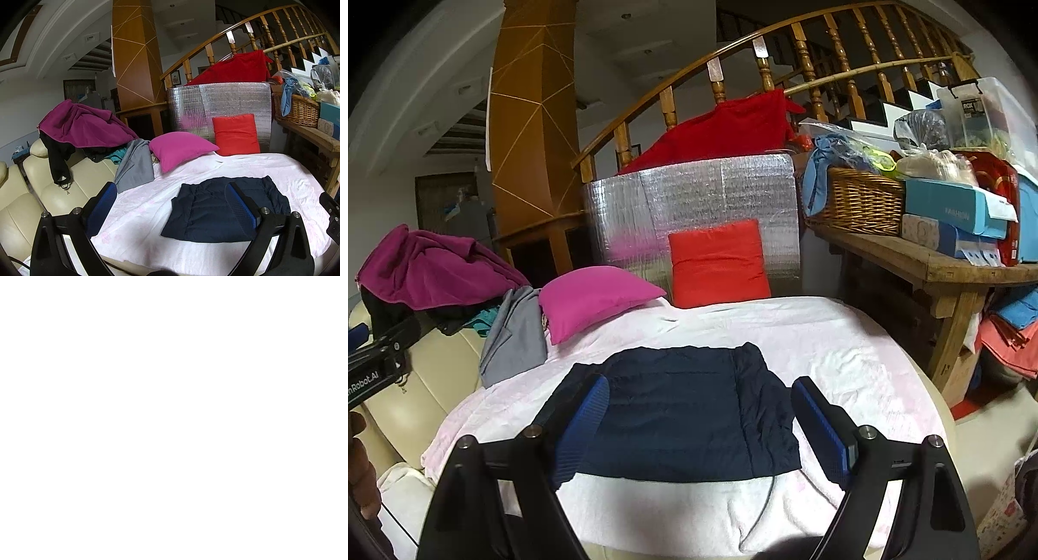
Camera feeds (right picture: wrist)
Relative to the camera, is the folded navy quilted garment near <676, 413> farther off than the magenta pillow near <594, 298>? Return JSON.
Answer:
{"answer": false}
Relative to the camera, is the pale pink blanket near <844, 345> farther off than point <601, 120>? Return JSON.
Answer:
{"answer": false}
Relative to the camera, is point <677, 451> farther off than point <883, 179>? Return JSON.
Answer:
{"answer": false}
Relative to the camera, is point <488, 221> farther off than point <693, 266>? Return JSON.
Answer:
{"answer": true}
Relative to the camera, is point <714, 299> farther off than point <641, 377>? Return JSON.
Answer:
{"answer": true}
Report the point-to-point distance between the magenta pillow near <594, 298> and point <693, 266>. Use cm. Return JSON.
Answer:
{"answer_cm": 47}
